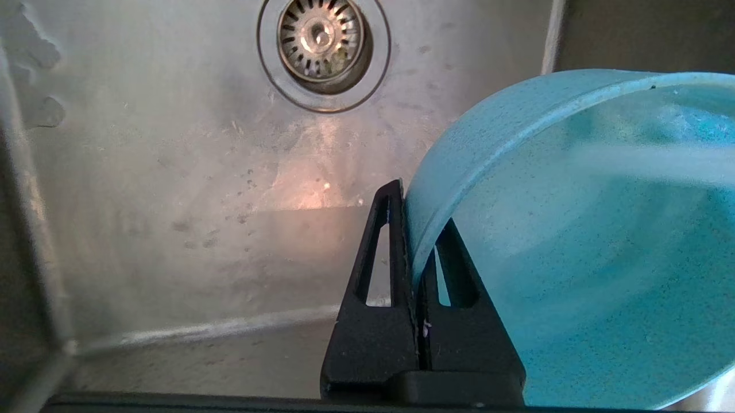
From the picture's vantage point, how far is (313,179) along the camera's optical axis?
1.128 feet

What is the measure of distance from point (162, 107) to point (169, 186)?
0.062 m

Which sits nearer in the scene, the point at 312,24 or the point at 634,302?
the point at 634,302

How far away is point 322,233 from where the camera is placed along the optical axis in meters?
0.362

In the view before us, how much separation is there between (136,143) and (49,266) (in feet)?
0.416

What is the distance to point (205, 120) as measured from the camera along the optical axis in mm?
297

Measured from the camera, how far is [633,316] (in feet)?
0.493

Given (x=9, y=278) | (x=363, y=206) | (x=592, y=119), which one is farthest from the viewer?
(x=363, y=206)

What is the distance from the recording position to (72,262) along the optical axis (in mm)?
305

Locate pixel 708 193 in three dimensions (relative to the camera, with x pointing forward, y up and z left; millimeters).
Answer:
(138, 7, -125)

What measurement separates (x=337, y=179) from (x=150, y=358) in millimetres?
230

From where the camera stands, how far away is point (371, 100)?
34.2 centimetres

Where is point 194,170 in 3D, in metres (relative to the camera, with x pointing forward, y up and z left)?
(0.304, 0.034, 0.144)

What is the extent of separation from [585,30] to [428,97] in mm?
141

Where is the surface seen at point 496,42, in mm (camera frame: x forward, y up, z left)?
(358, 163, -121)

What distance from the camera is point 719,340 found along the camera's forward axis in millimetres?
134

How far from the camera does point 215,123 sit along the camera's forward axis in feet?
0.985

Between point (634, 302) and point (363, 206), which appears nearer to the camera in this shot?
point (634, 302)

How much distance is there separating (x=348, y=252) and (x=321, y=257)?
29 mm

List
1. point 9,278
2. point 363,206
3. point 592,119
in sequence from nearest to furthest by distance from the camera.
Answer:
point 592,119
point 9,278
point 363,206

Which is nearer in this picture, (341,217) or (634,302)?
(634,302)

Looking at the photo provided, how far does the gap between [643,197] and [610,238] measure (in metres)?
0.021

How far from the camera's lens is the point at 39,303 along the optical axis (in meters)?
0.290
